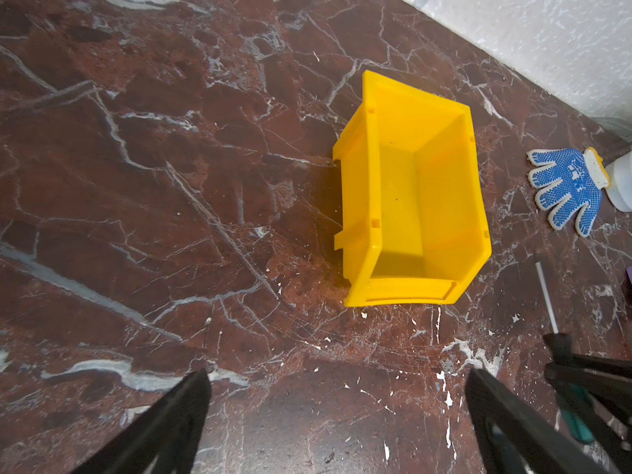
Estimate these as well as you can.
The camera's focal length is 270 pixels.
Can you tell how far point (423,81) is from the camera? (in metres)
0.353 metres
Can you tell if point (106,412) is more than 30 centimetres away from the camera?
No
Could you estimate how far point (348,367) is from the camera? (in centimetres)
24.1 centimetres
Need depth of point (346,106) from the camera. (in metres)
0.302 metres
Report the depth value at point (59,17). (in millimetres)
227 millimetres
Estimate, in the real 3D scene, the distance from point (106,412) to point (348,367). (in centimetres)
17.6 centimetres
